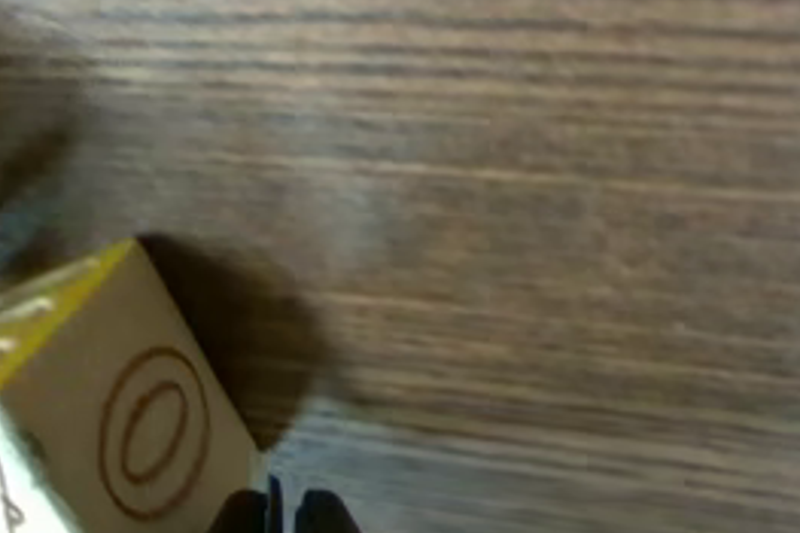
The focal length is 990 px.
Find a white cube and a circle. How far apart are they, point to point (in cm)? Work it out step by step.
White cube: at (13, 476), depth ≈ 8.1 cm
Circle: at (156, 424), depth ≈ 9.6 cm
Gap in the image plane ≈ 1.0 cm
Depth gap = 9.6 - 8.1 = 1.5 cm
Straight-line distance = sqrt(gap in the image plane^2 + depth gap^2) = sqrt(1.0^2 + 1.5^2) = 1.8 cm
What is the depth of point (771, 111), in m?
0.082
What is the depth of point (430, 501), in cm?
10.8
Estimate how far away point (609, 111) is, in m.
0.086
